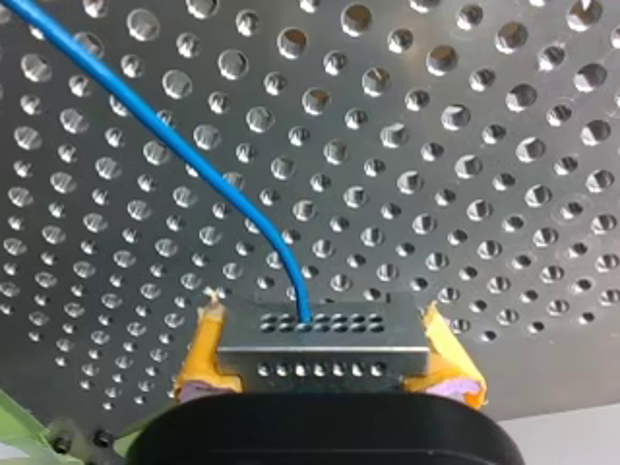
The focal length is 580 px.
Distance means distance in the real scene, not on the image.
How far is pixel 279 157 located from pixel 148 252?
2.88 inches

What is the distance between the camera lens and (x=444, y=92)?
7.25 inches

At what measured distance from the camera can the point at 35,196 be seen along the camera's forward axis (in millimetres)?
223

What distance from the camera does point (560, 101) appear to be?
0.184 meters

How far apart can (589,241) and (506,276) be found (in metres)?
0.033

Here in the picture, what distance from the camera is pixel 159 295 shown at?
0.255 m

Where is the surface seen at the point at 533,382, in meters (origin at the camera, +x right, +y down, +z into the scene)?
(0.107, 0.072, 0.277)

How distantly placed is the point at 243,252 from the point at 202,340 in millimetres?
106

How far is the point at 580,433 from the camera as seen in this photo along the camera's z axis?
303 millimetres

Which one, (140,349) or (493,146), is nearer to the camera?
(493,146)

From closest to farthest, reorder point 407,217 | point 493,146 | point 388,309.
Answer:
point 388,309, point 493,146, point 407,217

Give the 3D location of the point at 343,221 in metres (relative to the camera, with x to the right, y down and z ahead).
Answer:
(0.013, -0.004, 0.224)

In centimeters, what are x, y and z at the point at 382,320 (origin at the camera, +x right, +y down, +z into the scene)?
(1.6, 2.0, 13.0)

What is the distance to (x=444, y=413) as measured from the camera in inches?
3.49

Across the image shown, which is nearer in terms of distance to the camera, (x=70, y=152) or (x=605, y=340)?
(x=70, y=152)

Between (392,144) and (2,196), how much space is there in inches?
5.83

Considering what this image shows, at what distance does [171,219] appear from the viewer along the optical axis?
0.229 metres

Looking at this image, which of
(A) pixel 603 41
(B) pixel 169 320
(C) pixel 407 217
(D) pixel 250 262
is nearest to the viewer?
(A) pixel 603 41

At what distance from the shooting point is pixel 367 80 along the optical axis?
0.609 feet

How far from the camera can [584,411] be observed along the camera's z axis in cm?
29.0

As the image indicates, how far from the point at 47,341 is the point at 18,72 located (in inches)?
5.61

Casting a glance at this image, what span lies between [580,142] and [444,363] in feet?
0.353
